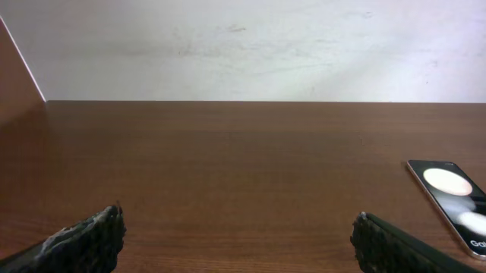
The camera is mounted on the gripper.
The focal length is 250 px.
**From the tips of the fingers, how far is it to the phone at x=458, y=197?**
0.371 meters

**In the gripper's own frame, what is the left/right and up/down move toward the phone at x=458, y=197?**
right: 0.287 meters / down: 0.144 meters

